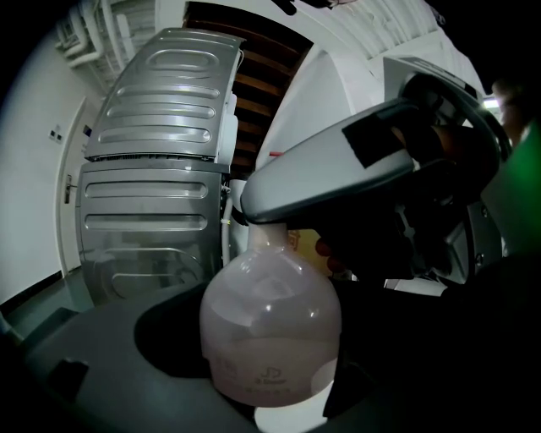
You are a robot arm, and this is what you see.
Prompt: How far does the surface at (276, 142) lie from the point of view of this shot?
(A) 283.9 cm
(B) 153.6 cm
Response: (B) 153.6 cm

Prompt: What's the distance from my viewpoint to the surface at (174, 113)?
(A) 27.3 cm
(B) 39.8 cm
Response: (A) 27.3 cm

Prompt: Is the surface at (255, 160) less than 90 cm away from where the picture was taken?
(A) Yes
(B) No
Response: (B) No

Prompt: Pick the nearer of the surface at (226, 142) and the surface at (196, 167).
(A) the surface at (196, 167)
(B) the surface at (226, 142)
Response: (A) the surface at (196, 167)

